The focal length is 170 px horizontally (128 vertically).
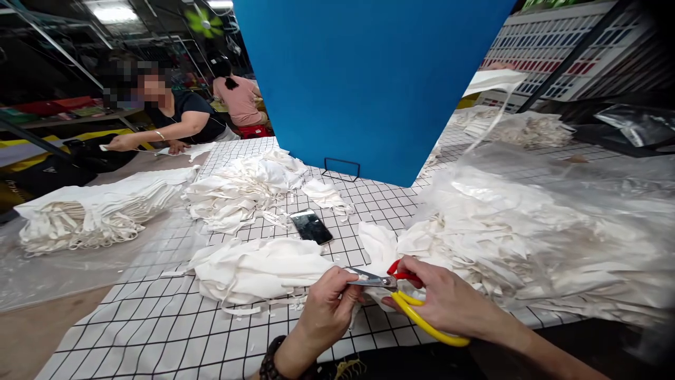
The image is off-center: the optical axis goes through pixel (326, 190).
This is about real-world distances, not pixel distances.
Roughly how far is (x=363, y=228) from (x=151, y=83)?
1.30 metres

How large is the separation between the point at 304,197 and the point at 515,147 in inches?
35.21

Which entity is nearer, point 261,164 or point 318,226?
point 318,226

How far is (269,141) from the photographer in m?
0.98

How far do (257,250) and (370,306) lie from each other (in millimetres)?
314

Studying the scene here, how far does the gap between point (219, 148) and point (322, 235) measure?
3.110 feet

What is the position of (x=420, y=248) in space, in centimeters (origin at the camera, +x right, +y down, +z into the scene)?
(22.4, 18.3, 39.6)

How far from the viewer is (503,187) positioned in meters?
0.46

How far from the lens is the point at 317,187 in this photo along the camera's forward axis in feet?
2.08

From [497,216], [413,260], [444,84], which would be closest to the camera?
[413,260]

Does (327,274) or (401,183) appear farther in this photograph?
(401,183)

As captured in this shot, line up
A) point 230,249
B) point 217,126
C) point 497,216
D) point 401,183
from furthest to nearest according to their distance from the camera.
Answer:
point 217,126 > point 401,183 > point 230,249 > point 497,216

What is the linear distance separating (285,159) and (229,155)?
15.53 inches

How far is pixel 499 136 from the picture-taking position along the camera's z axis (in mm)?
787

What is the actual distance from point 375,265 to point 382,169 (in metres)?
0.40

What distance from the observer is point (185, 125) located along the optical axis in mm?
860

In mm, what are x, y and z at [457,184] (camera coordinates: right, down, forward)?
(406, -26, 515)

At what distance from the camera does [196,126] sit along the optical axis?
34.67 inches

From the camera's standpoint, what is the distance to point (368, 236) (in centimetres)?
44.1

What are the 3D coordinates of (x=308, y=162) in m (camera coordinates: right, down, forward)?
(-0.085, -0.173, 0.753)

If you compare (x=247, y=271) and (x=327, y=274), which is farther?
(x=247, y=271)

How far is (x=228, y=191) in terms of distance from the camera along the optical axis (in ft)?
1.80

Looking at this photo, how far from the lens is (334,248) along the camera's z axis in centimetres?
44.7
